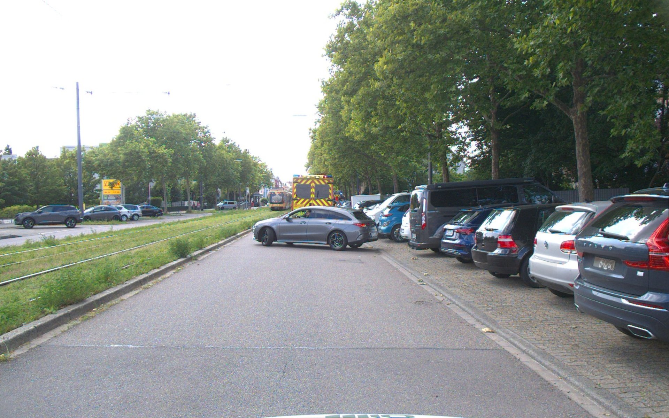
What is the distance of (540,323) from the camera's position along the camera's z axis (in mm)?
7261

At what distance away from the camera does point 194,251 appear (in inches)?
633

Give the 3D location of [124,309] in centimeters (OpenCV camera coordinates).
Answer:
(-307, 141, 801)

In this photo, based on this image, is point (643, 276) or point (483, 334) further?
point (483, 334)

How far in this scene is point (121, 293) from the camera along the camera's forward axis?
906 centimetres

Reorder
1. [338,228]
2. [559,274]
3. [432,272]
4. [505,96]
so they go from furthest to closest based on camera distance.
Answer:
1. [505,96]
2. [338,228]
3. [432,272]
4. [559,274]

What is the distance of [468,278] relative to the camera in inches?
451

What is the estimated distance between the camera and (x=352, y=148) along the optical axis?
190 ft

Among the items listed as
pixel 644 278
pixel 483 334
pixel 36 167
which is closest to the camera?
pixel 644 278

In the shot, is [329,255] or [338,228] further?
[338,228]

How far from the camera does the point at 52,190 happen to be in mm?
53664

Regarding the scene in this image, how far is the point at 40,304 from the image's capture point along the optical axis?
24.9ft

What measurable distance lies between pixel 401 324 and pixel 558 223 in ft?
10.5

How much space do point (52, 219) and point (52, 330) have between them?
120 ft

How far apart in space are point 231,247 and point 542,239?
40.8 feet

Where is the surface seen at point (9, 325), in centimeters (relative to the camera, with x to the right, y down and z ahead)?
(-369, 128, 628)

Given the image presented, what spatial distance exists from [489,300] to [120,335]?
554 cm

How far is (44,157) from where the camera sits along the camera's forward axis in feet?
178

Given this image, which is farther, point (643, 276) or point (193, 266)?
point (193, 266)

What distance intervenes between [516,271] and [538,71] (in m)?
6.26

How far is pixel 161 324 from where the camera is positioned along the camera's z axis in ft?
23.2

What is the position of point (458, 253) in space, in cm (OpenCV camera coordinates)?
(282, 109, 1337)

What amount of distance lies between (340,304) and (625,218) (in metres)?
4.34
